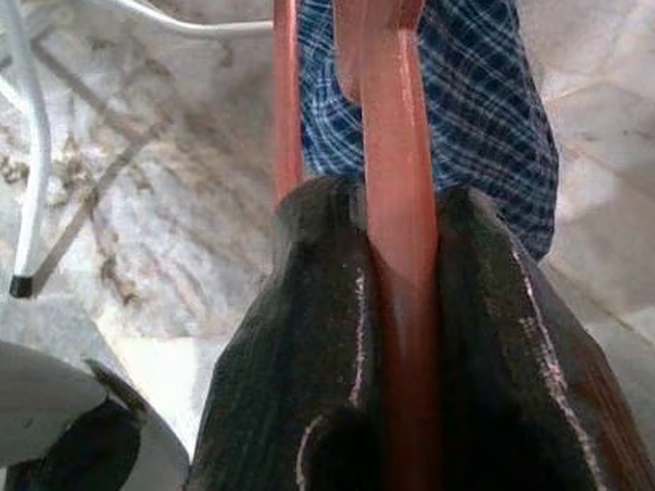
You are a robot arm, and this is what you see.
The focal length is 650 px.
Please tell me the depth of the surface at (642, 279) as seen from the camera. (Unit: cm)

Approximately 74.3 centimeters.

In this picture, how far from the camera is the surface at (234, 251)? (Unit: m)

I'd estimate 0.894 meters.

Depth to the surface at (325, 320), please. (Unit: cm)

I'd say 6.3 centimeters.

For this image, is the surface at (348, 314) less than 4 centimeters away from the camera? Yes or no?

no

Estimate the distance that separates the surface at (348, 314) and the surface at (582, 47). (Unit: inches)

Looks like 37.4 inches.

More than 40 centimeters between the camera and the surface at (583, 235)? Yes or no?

yes

